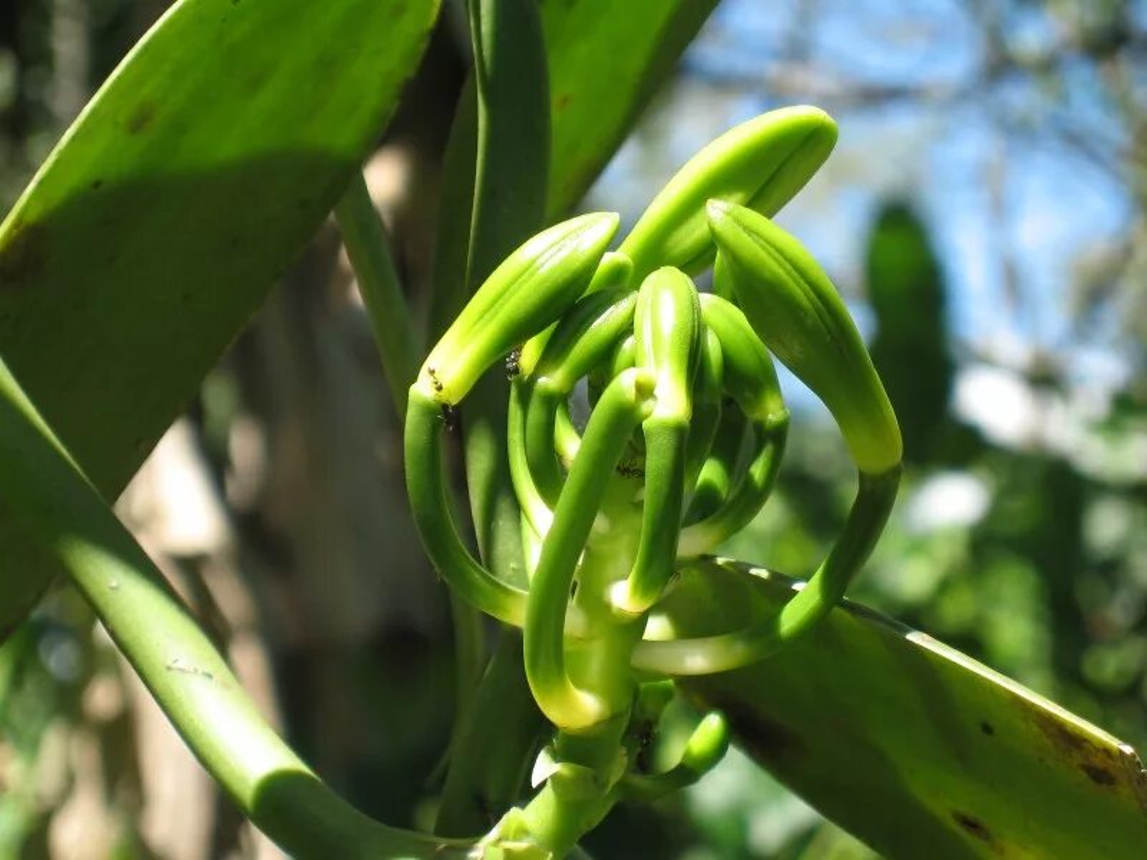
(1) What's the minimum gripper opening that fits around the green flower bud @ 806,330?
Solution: Probably around 0.4 inches.
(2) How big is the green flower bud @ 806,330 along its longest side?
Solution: My estimate is 1.3 inches.
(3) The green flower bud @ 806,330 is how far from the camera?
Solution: The depth is 9.5 inches.
